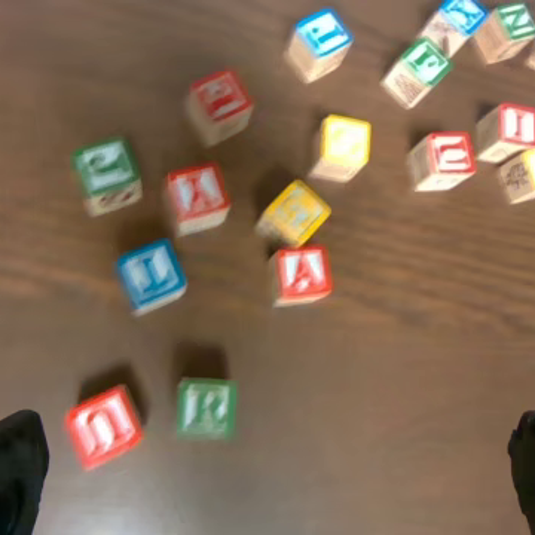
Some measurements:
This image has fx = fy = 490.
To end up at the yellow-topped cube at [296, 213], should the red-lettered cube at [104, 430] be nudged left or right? right
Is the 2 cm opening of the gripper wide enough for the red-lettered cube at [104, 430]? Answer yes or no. No.
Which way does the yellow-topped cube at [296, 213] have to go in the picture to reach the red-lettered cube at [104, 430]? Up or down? down
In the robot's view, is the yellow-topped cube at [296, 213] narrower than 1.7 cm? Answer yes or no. No.
